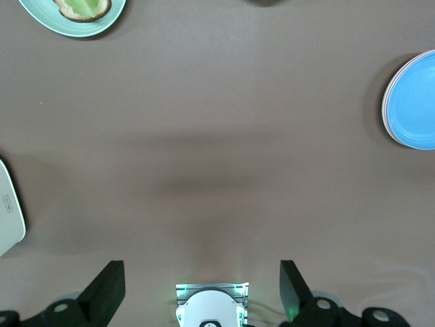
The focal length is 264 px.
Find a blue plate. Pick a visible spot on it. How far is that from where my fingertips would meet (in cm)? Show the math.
Where the fingertips would meet: at (203, 266), depth ≈ 16.4 cm
Blue plate: at (416, 109), depth ≈ 56.3 cm
Ahead = object depth − fingertip depth = 56.3 − 16.4 = 39.9 cm
Right of the fingertips ≈ 43.5 cm
Down from the fingertips ≈ -18.5 cm
Straight-line distance = √(ahead² + right² + down²) = √(39.9² + 43.5² + (-18.5)²) = 61.9 cm
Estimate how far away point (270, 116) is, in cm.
55.9
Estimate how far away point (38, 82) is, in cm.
51.5
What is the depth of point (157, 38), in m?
0.499
